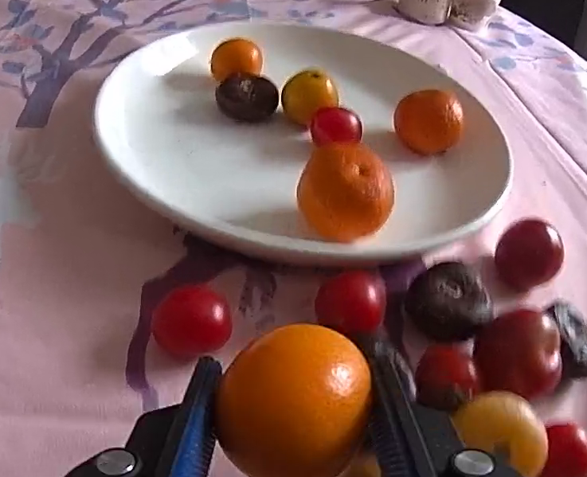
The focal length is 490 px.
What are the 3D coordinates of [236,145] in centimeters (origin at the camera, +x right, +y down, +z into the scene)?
(-3.4, -5.7, 29.5)

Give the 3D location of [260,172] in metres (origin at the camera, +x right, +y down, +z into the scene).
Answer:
(-0.019, -0.038, 0.279)

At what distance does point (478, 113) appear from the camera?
31.9 cm

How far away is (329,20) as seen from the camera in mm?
501

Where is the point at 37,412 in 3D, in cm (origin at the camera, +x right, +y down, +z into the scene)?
(-10.0, 6.7, 16.4)

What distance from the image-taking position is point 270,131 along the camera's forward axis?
0.31m

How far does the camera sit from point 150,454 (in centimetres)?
8.2

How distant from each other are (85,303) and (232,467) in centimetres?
9.9

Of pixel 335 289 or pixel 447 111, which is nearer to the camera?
pixel 335 289

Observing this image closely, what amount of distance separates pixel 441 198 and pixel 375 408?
7.64 inches

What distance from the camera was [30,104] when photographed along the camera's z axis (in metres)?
0.31

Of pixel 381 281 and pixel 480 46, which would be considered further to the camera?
pixel 480 46

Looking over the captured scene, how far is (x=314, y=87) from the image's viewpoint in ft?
0.96

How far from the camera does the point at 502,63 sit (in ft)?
1.61

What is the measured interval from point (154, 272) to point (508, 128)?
12.39 inches

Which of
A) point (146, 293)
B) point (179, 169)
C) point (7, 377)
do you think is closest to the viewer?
point (7, 377)

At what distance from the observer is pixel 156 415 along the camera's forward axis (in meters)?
0.10

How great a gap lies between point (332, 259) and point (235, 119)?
145 mm

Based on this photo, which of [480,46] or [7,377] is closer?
[7,377]

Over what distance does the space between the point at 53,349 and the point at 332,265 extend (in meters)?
0.13

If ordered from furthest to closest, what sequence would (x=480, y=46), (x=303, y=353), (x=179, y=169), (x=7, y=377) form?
(x=480, y=46), (x=179, y=169), (x=7, y=377), (x=303, y=353)

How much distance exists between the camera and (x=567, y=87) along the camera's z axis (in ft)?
1.52

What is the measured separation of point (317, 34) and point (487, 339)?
11.41 inches
